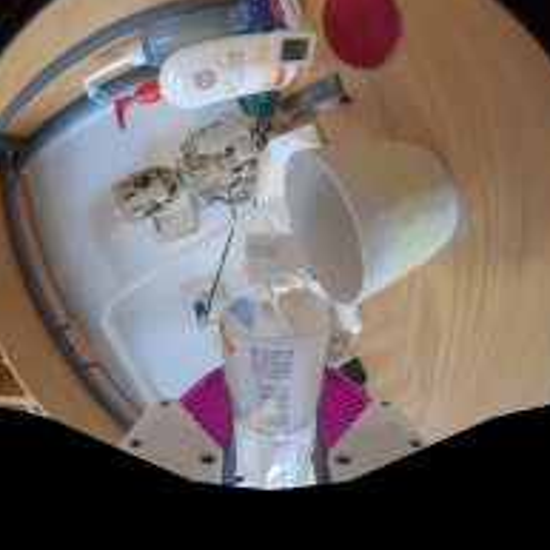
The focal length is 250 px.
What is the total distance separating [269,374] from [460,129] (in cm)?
15.7

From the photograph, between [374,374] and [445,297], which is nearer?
[445,297]

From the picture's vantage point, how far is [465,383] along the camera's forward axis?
0.15 meters

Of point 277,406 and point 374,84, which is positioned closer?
point 277,406

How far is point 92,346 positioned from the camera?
44.5 centimetres

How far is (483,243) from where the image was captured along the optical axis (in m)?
0.11

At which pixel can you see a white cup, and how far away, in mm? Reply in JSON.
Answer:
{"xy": [380, 215], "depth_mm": 94}

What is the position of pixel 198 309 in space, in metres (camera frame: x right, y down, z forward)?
(-0.151, 0.068, 0.471)

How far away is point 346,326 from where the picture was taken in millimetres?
328

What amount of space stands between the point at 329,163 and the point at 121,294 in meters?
0.40

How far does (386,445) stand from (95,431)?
0.57 meters

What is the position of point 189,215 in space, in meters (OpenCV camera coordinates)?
(-0.138, -0.096, 0.377)

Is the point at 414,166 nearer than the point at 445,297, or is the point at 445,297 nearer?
the point at 414,166

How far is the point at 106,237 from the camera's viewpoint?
1.298 ft

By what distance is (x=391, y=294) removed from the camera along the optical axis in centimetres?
23.3

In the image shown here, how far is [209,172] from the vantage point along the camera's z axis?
289 millimetres

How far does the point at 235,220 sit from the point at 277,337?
0.35 m

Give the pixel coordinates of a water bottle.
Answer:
(277, 346)

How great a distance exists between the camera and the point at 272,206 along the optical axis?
0.852 ft
